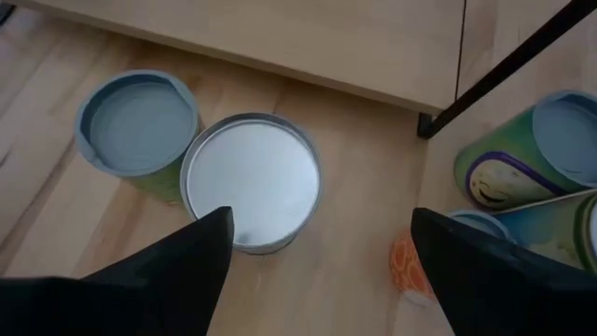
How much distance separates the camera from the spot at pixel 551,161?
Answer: Maybe 173 millimetres.
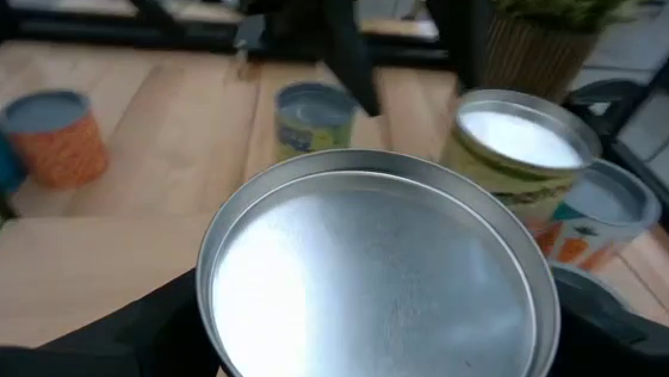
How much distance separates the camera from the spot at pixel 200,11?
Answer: Maybe 595 millimetres.
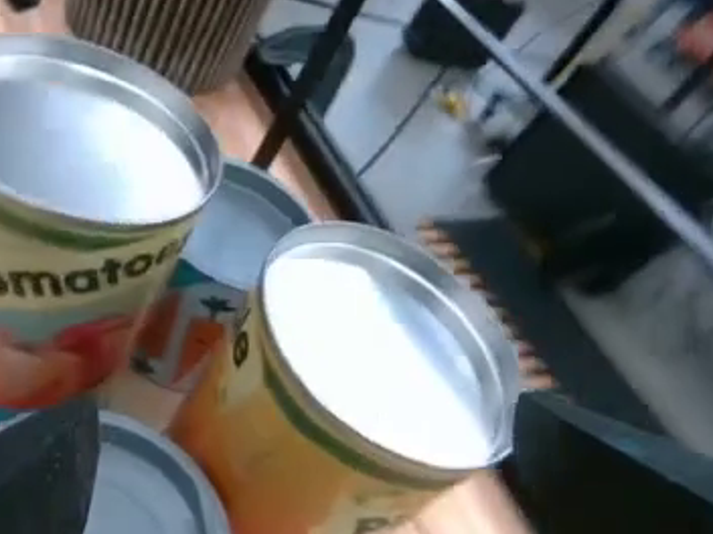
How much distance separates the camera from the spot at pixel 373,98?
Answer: Maybe 2587 millimetres.
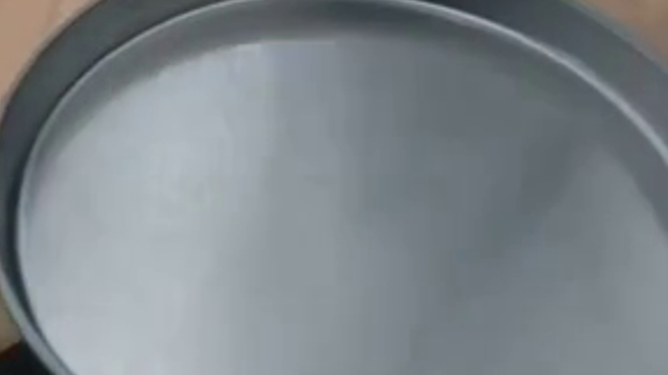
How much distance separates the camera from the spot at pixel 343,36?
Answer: Maybe 111 millimetres.
